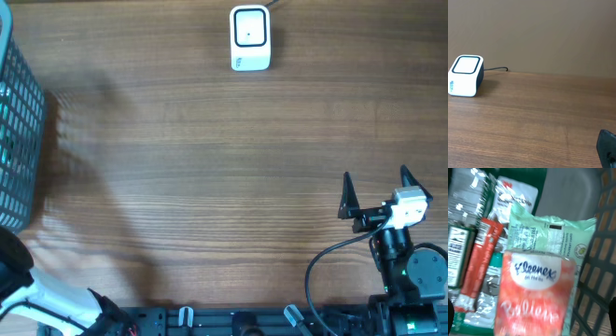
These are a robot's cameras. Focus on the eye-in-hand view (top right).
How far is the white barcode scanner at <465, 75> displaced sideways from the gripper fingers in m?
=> Around 0.152 m left.
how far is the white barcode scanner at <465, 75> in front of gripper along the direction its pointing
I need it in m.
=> About 0.341 m.
